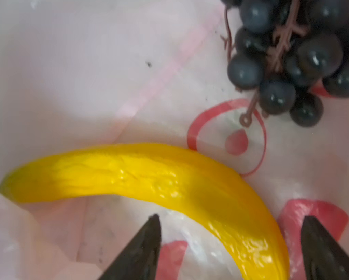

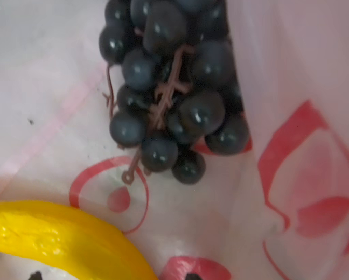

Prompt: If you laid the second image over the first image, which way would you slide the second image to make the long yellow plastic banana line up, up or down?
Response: up

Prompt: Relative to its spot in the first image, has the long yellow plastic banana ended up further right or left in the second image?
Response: left

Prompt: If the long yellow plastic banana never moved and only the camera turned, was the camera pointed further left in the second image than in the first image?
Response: no

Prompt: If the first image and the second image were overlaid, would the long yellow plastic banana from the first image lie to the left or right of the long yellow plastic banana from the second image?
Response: right

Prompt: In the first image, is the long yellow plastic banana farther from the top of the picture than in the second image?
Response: no

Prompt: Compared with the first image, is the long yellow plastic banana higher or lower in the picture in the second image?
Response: lower

